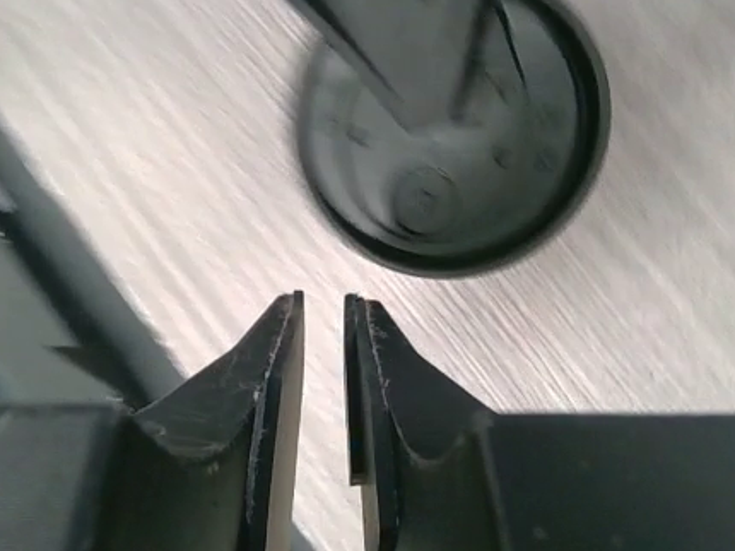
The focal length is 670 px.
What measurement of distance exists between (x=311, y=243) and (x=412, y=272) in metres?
0.116

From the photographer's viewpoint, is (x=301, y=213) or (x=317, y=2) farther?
(x=301, y=213)

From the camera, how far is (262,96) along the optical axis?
291 millimetres

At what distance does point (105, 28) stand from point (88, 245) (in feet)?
0.349

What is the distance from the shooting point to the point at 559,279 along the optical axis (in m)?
0.276

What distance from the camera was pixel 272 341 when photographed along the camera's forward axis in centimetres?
11.4

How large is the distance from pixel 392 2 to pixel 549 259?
0.156 metres

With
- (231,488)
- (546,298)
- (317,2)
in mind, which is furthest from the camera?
(546,298)

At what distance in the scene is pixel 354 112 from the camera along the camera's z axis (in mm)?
178

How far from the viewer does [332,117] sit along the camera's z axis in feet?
0.591

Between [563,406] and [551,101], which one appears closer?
[551,101]

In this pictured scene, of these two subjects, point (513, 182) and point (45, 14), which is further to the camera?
point (45, 14)

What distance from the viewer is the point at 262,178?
29.8 cm

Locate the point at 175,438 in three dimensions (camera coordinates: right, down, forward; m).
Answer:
(-0.021, 0.018, 0.074)

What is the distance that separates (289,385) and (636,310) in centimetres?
19.3

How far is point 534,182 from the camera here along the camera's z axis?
0.171 metres

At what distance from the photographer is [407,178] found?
0.179m

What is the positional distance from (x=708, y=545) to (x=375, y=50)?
0.138 m

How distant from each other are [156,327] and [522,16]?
234mm

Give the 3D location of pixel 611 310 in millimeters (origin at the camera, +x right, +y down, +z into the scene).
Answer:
(97, 14, 273)

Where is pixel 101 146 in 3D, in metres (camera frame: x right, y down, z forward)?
(-0.128, -0.062, 0.314)

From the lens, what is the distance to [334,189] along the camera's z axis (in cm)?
18.5

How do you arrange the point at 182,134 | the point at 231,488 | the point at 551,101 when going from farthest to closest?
1. the point at 182,134
2. the point at 551,101
3. the point at 231,488
